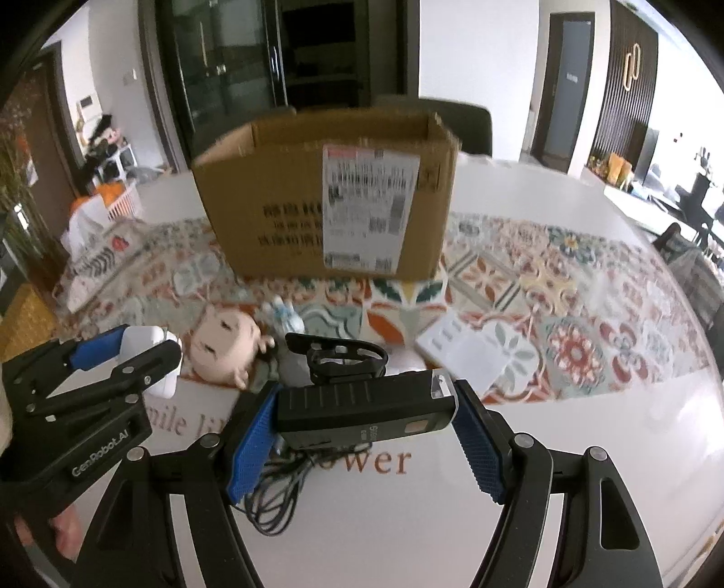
Operator: How far apart are the black light seen at column 362, row 410 and the spot at column 170, row 198 in real space, point to point in centimeters?
Robot: 69.5 cm
Operator: the black light seen at column 362, row 410 or the spot at column 412, row 241 nearer to camera
Robot: the black light seen at column 362, row 410
Operator: What is the distance between the camera and the spot at column 398, row 491 in centimeters?
Robot: 16.5 cm
Operator: How far apart, point to point, are the spot at column 172, row 410 and the spot at column 296, row 120 in centimeters?
Robot: 35.8 cm
